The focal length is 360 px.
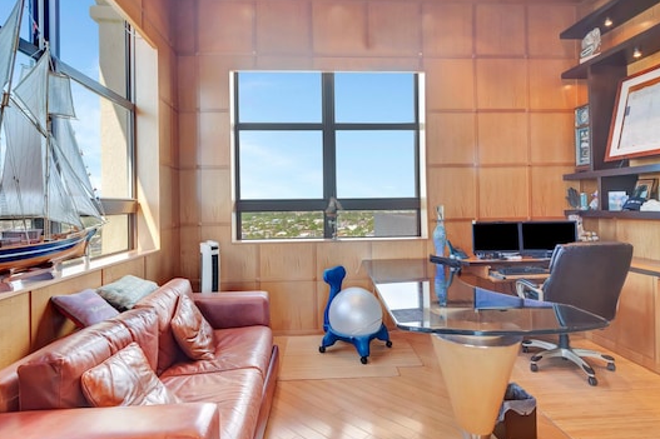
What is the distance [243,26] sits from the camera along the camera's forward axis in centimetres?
382

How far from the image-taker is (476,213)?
13.3 feet

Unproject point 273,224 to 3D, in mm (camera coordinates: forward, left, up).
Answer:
(4105, 647, -51)

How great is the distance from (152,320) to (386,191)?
2861mm

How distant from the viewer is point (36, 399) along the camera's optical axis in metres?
1.36

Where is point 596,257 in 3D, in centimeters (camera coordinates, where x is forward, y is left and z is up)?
(265, -198, -27)

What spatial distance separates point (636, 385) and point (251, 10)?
487 cm

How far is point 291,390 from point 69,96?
2.43 m

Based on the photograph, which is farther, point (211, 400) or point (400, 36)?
point (400, 36)

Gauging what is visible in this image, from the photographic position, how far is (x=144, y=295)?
2.53m

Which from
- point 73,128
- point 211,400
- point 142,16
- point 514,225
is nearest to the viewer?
point 211,400

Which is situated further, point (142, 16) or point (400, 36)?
point (400, 36)

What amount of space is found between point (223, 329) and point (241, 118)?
2.37 meters

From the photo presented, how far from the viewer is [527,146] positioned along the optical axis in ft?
13.2

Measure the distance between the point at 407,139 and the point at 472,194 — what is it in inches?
38.9

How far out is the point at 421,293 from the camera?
2249 millimetres

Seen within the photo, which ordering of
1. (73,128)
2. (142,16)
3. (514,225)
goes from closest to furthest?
(73,128), (142,16), (514,225)

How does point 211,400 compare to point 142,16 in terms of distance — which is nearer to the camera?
point 211,400

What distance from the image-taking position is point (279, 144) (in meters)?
4.12

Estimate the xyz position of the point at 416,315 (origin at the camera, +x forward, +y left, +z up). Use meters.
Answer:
(1.75, -0.42, -0.46)

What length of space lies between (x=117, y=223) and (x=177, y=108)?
1436 mm

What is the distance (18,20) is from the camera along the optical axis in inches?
60.9

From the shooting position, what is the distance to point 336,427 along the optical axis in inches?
90.3
